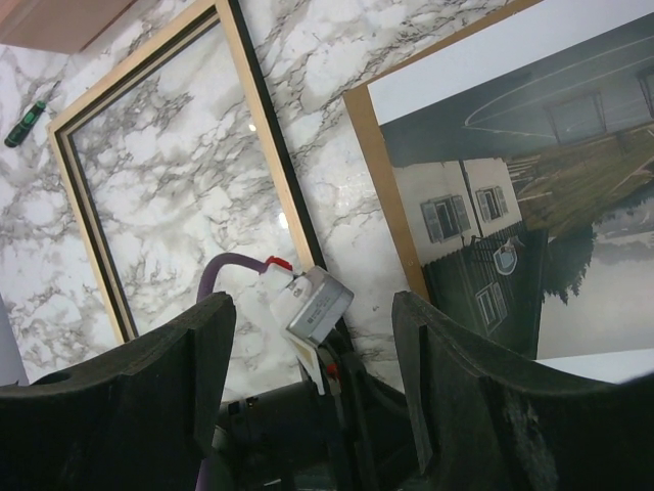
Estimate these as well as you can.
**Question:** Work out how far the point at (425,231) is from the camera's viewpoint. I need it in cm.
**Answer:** Close to 34.7 cm.

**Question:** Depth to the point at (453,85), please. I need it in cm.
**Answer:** Around 32.0 cm.

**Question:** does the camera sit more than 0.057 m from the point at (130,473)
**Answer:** Yes.

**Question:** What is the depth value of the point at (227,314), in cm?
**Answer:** 13.9 cm from the camera.

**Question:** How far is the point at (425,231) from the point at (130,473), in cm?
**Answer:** approx 30.5 cm

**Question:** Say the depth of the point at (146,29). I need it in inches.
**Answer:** I'd estimate 18.0 in.

